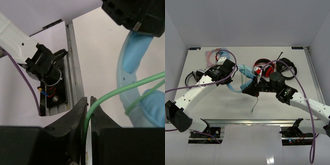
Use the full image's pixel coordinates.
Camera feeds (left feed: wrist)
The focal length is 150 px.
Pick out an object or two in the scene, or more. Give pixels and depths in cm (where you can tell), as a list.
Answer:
- thin pale-green cable (145, 79)
- headband (124, 81): 20.2 cm

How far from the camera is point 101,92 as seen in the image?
43.5 cm

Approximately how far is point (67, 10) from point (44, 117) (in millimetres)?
456

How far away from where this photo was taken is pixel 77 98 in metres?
0.47

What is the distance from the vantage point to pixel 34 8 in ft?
2.10

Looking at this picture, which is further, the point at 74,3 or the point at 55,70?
the point at 74,3

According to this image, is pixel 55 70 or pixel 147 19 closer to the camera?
pixel 147 19

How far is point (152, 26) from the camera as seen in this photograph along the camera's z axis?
7.32 inches

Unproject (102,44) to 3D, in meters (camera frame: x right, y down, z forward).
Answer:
(0.070, -0.131, 0.523)

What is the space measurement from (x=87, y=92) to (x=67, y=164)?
1.289 ft

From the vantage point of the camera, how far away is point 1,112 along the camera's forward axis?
1.867ft

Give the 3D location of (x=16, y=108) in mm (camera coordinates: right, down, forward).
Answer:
(-225, 91, 546)

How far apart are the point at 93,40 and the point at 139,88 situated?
0.840 ft

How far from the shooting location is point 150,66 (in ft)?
1.34

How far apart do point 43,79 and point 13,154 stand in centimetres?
45.0

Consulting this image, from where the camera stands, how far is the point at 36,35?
719 mm

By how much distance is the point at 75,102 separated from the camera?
1.519 ft

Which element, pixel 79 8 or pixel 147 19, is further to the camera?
pixel 79 8
